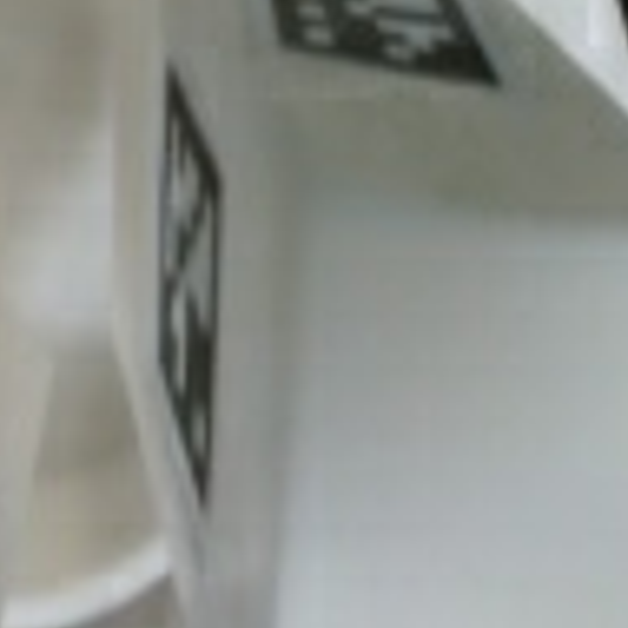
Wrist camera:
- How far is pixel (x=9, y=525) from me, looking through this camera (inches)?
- 5.0 in.
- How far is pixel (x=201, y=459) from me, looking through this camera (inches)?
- 3.9 in.
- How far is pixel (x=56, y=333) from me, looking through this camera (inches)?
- 6.4 in.
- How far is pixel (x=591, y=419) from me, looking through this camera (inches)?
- 3.0 in.
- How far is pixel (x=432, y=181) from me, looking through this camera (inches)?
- 3.0 in.
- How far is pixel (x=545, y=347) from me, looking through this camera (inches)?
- 3.0 in.
